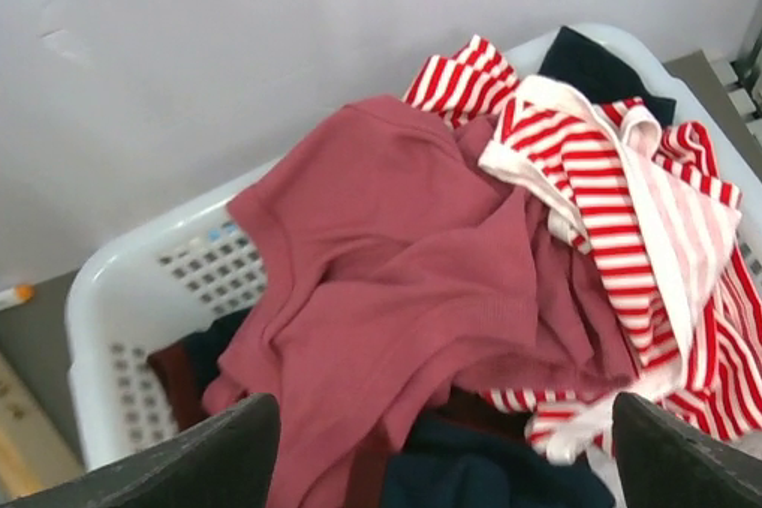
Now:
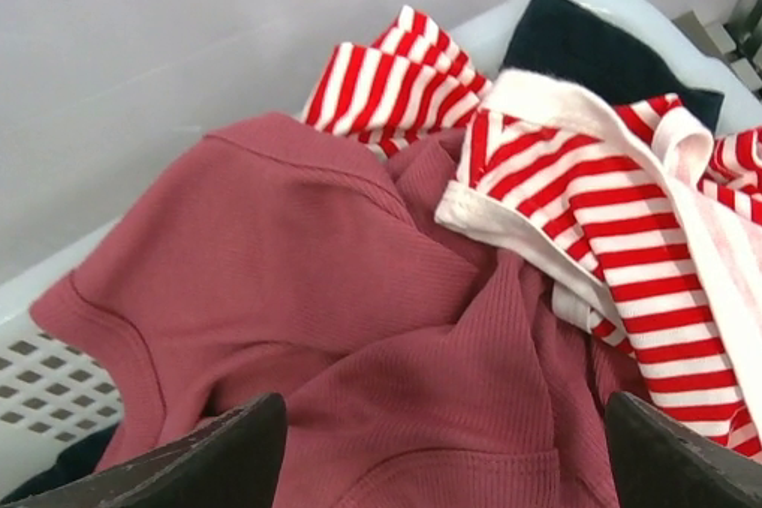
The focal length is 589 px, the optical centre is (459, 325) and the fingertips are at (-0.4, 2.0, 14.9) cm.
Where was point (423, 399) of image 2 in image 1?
[458, 267]
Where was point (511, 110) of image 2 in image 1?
[528, 98]
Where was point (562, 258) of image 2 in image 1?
[554, 192]
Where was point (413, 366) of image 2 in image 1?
[454, 248]
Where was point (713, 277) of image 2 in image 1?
[643, 207]
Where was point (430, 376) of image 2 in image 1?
[464, 254]
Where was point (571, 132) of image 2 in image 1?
[565, 114]
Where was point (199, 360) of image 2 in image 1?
[321, 247]
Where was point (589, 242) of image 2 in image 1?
[569, 180]
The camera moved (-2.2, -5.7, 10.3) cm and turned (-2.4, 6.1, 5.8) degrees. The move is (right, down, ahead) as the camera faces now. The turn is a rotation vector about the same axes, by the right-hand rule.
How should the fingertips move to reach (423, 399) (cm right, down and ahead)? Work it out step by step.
Same point in image 1: (458, 267)
Lens distortion: small
Corrected for the turn = (458, 267) rotated by (2.4, -6.1, -5.8) degrees = (388, 245)
Parallax in y = 245 − 399 = -154 px
Pixels from centre = 245 − 325 = -80 px
Depth = (focal length × move down − pixels from centre × move ahead) / parallax = (589 × (-5.7) − (-80) × 10.3) / (-154) = (-3357.3 − (-824)) / (-154) = -2533.3 / (-154) = 16.5 cm
Right of the camera = (x − centre x) × depth / focal length = (423 − 459) × 16.5 / 589 = -1.0 cm
Down from the camera = (y − centre y) × depth / focal length = (399 − 325) × 16.5 / 589 = 2.1 cm
From the fingertips = (right, down, depth) − fingertips = (-1.0, 2.1, 16.5) − (-0.4, 2.0, 14.9) = (-0.6, 0.1, 1.6) cm
Between the fingers? maybe
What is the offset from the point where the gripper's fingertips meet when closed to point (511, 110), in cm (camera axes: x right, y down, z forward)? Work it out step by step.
Same point in image 1: (528, 98)
Lens distortion: small
Corrected for the turn = (528, 98) rotated by (2.4, -6.1, -5.8) degrees = (441, 68)
Parallax in x = 441 − 511 = -70 px
Pixels from centre = 441 − 459 = -18 px
Depth = (focal length × move right − pixels from centre × move ahead) / parallax = (589 × (-2.2) − (-18) × 10.3) / (-70) = (-1295.8 − (-185.4)) / (-70) = -1110.4 / (-70) = 15.9 cm
Right of the camera = (x − centre x) × depth / focal length = (511 − 459) × 15.9 / 589 = 1.4 cm
Down from the camera = (y − centre y) × depth / focal length = (110 − 325) × 15.9 / 589 = -5.8 cm
From the fingertips = (right, down, depth) − fingertips = (1.4, -5.8, 15.9) − (-0.4, 2.0, 14.9) = (1.8, -7.8, 1.0) cm
Between the fingers? no
